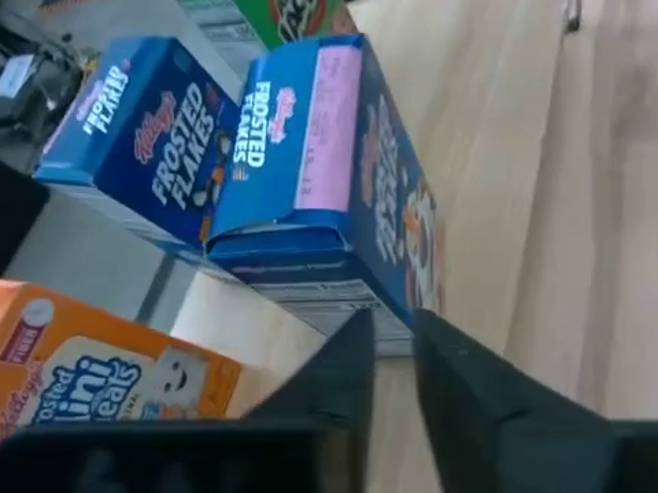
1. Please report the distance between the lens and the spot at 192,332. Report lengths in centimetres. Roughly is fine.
27 centimetres.
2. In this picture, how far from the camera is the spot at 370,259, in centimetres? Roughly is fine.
12 centimetres.
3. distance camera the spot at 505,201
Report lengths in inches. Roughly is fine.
9 inches.
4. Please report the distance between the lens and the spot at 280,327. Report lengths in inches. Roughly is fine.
10 inches.
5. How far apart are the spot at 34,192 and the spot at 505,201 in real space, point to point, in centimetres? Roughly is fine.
242 centimetres.
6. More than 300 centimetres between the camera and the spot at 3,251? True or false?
False.
